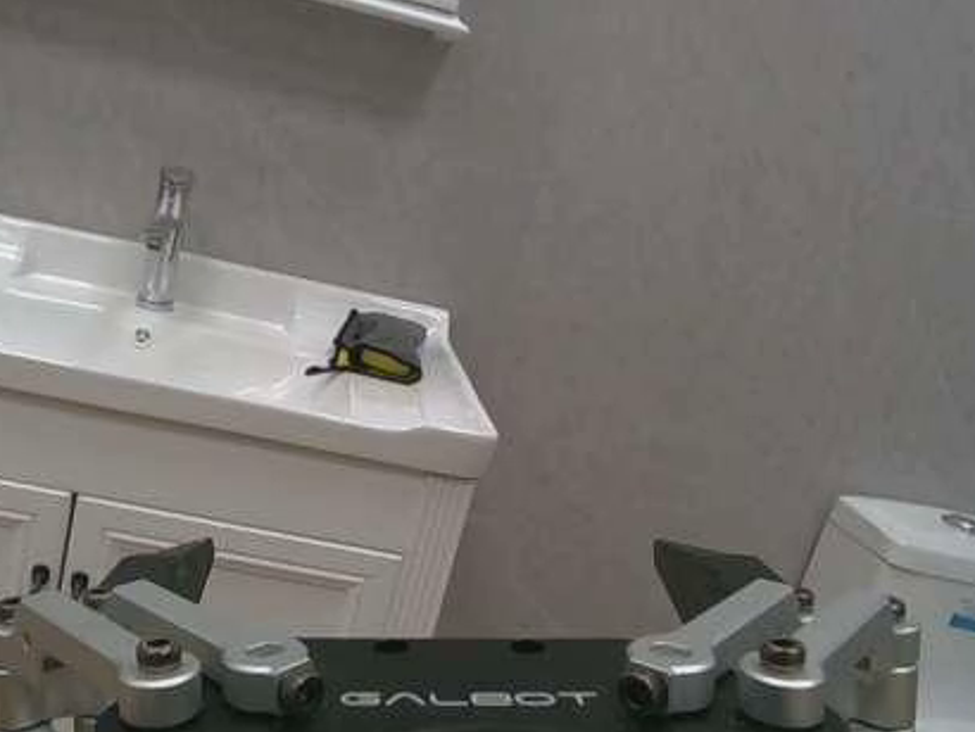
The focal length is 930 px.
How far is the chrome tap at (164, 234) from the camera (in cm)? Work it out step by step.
Actual size ≈ 18.6 cm
Edge pixels: (151, 306), (177, 166)
Apparent size = √((177 − 151)² + (306 − 166)²) = 142 px
Distance = focal length × actual size / apparent size = 930 × 18.6 / 142 = 121.8 cm
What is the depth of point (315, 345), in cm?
121.6
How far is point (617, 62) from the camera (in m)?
1.231
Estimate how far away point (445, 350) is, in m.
1.187
